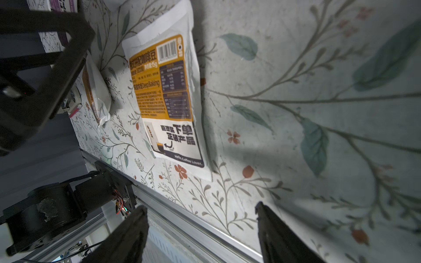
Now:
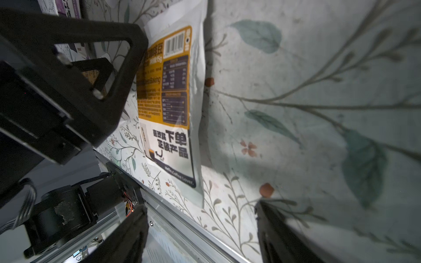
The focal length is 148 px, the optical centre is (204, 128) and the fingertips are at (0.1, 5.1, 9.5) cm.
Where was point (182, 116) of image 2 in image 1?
[186, 111]
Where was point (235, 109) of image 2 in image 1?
[223, 105]
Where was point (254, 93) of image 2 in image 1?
[237, 91]
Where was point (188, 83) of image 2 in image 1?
[187, 84]
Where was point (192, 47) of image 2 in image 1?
[185, 53]
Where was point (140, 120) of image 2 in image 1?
[145, 119]
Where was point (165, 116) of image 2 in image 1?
[170, 113]
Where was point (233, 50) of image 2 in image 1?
[222, 56]
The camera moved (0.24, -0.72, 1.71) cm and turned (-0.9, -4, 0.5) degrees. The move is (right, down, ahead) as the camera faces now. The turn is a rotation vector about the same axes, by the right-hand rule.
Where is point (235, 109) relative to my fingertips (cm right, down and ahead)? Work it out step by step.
Same point in image 1: (223, 105)
Lens distortion: small
Without the rotation = (223, 105) rotated by (0.9, 4, -0.5) degrees = (233, 102)
Parallax in y = 102 - 109 = -7 px, too small to triangulate
Depth ≈ 8.8 cm
Right of the camera = (x - centre x) · depth / focal length = (235 - 204) · 8.8 / 148 = 1.8 cm
Down from the camera = (y - centre y) · depth / focal length = (109 - 128) · 8.8 / 148 = -1.1 cm
Offset = (right, down, depth) - fingertips = (1.8, -1.1, 8.8) - (0.1, 5.1, 9.5) = (1.7, -6.2, -0.7) cm
Would the fingertips close on that exact spot? no
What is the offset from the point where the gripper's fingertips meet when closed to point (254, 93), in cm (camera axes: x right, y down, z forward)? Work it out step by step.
Same point in image 1: (237, 91)
Lens distortion: small
Without the rotation = (237, 91) rotated by (0.9, 4, -0.5) degrees = (248, 87)
Parallax in x = 248 - 254 = -6 px, too small to triangulate
Depth ≈ 7.7 cm
Right of the camera = (x - centre x) · depth / focal length = (254 - 204) · 7.7 / 148 = 2.6 cm
Down from the camera = (y - centre y) · depth / focal length = (93 - 128) · 7.7 / 148 = -1.8 cm
Offset = (right, down, depth) - fingertips = (2.6, -1.8, 7.7) - (0.1, 5.1, 9.5) = (2.5, -6.9, -1.8) cm
Would the fingertips close on that exact spot? no
